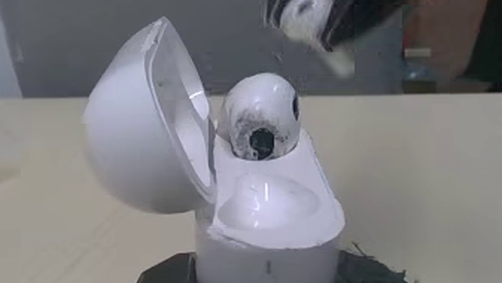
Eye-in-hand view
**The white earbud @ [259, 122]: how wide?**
1.1 centimetres

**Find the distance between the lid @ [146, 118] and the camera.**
7.4 centimetres

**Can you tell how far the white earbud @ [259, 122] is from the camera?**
8.6 centimetres

